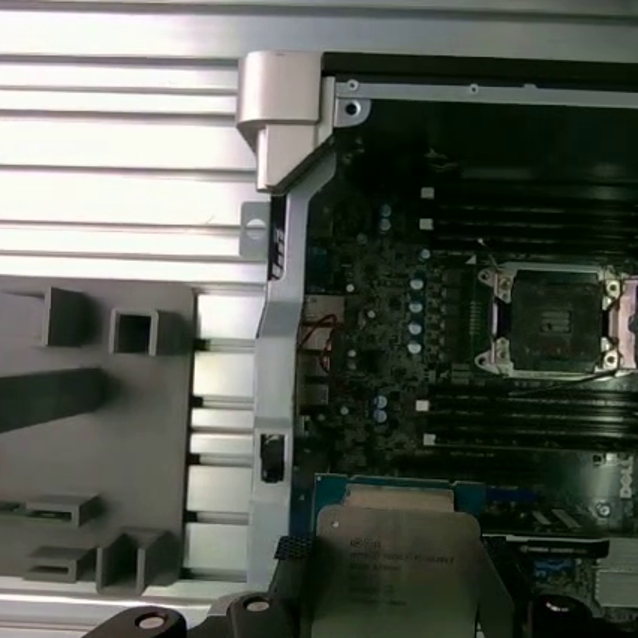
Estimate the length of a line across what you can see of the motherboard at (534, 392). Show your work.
Real size ≈ 22.8 cm
Opposite edges: (525, 553), (547, 184)
Size in pixels = √((547 − 525)² + (553 − 184)²) = 370 px
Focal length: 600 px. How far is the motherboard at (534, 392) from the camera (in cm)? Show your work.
Depth = focal length × real size / size in pixels = 600 × 22.8 / 370 = 37.0 cm
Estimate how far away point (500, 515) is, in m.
0.344
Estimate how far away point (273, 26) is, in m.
0.417
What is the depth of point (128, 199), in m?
0.418
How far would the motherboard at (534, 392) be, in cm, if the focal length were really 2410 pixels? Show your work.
Depth = focal length × real size / size in pixels = 2410 × 22.8 / 370 = 148.5 cm
